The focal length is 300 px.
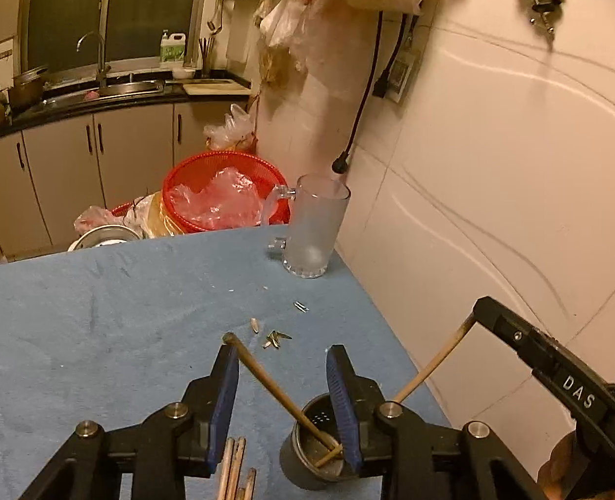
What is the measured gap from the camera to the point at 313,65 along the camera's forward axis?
0.523m

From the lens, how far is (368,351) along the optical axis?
15.83 inches

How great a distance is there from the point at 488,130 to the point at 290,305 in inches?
15.61

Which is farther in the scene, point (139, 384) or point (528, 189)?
point (528, 189)

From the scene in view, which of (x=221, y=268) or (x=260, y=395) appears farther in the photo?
(x=221, y=268)

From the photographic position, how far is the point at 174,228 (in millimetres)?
674

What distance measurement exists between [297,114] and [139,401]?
2.804 feet

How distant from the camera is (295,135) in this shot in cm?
89.7

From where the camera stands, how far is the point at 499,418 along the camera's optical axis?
0.354 m

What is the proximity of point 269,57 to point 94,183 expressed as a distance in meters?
0.974

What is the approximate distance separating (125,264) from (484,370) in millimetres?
597

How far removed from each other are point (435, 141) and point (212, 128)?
933mm

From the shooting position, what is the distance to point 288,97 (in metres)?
0.896

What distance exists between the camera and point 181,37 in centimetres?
131.6

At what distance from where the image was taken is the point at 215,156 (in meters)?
0.828

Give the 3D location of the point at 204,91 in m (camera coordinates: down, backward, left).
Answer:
(-0.671, -1.079, 0.409)

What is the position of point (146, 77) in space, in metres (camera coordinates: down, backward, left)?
(-0.999, -1.316, 0.867)

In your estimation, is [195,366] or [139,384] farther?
[195,366]

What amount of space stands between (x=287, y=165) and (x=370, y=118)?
44.0cm

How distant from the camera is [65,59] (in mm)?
1055

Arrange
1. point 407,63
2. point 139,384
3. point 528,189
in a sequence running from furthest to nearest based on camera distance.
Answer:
point 407,63, point 528,189, point 139,384

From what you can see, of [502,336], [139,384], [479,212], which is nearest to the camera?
[502,336]

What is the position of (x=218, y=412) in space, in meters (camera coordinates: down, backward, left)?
(0.045, -0.073, 0.024)
